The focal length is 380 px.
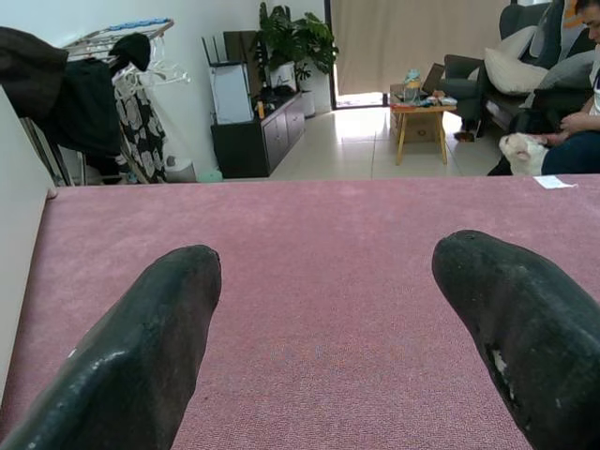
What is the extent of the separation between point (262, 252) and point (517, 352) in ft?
1.165

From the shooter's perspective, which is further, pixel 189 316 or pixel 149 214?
pixel 149 214

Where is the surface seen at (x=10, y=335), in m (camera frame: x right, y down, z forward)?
(-0.243, 0.097, 0.317)

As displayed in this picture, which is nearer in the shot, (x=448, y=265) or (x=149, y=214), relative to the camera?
(x=448, y=265)

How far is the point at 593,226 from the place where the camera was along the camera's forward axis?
0.402 meters

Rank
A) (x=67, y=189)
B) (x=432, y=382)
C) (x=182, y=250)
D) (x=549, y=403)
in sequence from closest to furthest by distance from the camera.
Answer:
(x=549, y=403), (x=182, y=250), (x=432, y=382), (x=67, y=189)

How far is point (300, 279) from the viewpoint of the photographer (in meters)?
0.367

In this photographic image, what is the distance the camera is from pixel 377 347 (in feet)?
0.911

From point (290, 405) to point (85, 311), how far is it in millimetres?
219

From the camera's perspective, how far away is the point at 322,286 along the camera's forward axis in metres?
0.353

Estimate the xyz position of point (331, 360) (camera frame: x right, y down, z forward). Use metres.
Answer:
(0.023, 0.101, 0.271)

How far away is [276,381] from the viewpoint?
0.260 metres

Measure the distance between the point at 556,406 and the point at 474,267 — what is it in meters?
0.030

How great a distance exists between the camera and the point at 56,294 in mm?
372

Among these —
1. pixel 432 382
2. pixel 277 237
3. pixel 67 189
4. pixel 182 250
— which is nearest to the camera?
pixel 182 250

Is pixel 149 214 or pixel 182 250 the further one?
pixel 149 214

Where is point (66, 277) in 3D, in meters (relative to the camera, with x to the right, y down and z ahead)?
(-0.247, 0.060, 0.398)

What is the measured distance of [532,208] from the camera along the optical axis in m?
0.454

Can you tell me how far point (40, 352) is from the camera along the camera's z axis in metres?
0.308

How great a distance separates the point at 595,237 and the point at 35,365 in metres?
0.526

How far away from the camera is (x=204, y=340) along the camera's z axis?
88mm

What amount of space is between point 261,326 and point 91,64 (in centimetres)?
105.9
